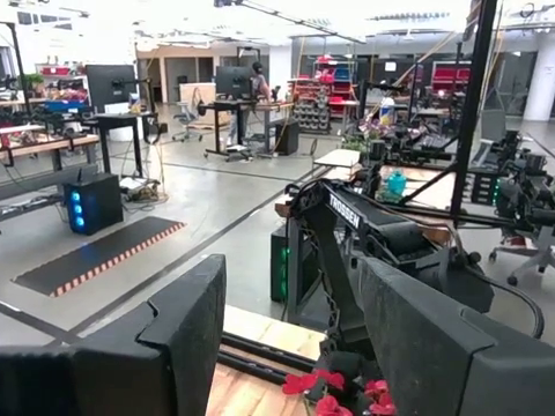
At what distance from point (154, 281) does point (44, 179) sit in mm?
1563

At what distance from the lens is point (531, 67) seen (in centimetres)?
494.4

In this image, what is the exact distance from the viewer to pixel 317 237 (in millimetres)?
690

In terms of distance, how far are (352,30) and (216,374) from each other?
208.03 inches

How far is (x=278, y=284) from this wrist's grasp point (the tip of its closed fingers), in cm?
228.3

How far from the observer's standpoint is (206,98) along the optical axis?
577.4cm

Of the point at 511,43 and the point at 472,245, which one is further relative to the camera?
the point at 511,43

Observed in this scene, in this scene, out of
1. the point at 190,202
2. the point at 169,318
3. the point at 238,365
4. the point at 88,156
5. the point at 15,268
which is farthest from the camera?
the point at 190,202

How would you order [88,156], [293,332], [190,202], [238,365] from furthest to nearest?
[190,202], [88,156], [293,332], [238,365]

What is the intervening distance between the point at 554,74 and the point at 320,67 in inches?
116.43

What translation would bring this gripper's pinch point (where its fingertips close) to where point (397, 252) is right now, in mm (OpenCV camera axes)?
(147, 37, 376)

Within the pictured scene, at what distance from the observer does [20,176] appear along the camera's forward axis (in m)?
3.341

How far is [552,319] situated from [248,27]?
4.801 meters

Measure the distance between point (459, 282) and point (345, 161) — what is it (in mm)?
1646

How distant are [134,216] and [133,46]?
278.6 centimetres

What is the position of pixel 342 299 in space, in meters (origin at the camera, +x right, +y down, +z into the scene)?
(0.113, 0.161, 0.657)

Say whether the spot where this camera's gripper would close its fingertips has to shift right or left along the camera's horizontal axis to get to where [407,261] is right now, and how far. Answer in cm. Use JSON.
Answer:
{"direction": "right", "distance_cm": 15.5}

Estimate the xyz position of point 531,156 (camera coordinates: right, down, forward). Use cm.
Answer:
(102.1, -20.7, 153.3)

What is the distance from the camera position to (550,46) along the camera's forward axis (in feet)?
15.728

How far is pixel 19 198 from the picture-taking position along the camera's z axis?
135.23 inches

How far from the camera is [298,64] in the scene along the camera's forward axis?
5.348m

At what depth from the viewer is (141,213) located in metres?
3.837

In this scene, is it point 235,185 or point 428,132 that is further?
point 235,185

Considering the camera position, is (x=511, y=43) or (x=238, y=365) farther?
(x=511, y=43)

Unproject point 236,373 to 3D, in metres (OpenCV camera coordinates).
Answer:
(-0.083, 0.334, 0.747)

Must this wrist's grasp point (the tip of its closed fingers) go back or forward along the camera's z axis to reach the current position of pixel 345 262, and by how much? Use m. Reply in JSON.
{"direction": "forward", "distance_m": 0.571}

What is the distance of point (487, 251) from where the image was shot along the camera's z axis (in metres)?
3.106
